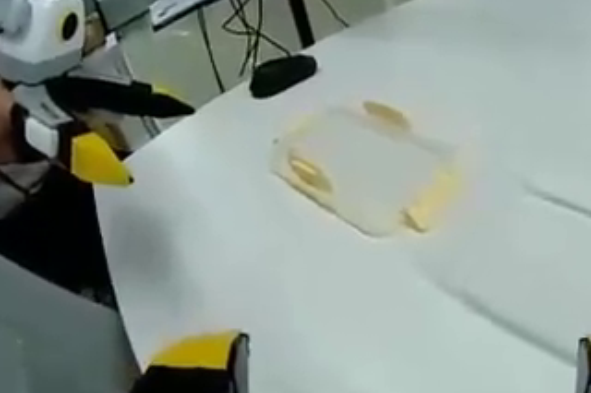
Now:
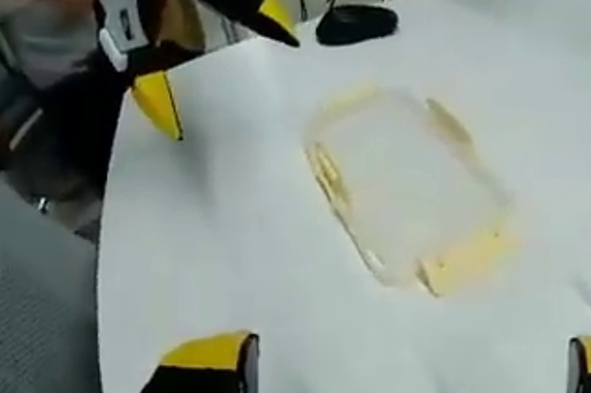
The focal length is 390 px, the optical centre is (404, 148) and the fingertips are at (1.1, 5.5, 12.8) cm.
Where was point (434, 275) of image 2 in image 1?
[418, 216]
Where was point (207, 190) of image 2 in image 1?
[202, 227]
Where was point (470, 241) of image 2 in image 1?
[433, 186]
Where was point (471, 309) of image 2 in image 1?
[452, 229]
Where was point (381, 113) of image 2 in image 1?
[330, 128]
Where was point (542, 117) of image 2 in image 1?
[460, 91]
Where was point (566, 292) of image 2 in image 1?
[520, 195]
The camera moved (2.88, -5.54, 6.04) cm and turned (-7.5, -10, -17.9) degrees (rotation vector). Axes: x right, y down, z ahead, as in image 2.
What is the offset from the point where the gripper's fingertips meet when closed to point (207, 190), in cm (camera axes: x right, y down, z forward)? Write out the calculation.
Match in image 1: (202, 227)
Lens distortion: too large to triangulate
Estimated depth ~ 28.5 cm
Right of the camera ~ -15.9 cm
Down from the camera ~ 3.4 cm
Offset = (right, down, depth) - fingertips = (-15.9, 3.4, 28.5) - (1.1, 5.5, 12.8) = (-17.0, -2.1, 15.7) cm
Between the fingers? no
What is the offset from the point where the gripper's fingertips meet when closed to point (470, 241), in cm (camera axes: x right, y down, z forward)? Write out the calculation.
Match in image 1: (433, 186)
Lens distortion: small
Corrected for the turn = (433, 186) rotated by (7.5, 10, 17.9) degrees = (496, 154)
Parallax in y = 154 - 241 = -87 px
Pixels from centre = 154 - 148 = 6 px
Depth = (focal length * move down - pixels from centre * move ahead) / parallax = (390 * (-5.54) - 6 * 6.04) / (-87) = (-2160.6 - 36.24) / (-87) = -2196.84 / (-87) = 25.3 cm
Right of the camera ~ 4.4 cm
Down from the camera ~ 6.2 cm
Offset = (right, down, depth) - fingertips = (4.4, 6.2, 25.3) - (1.1, 5.5, 12.8) = (3.3, 0.7, 12.5) cm
Between the fingers? no
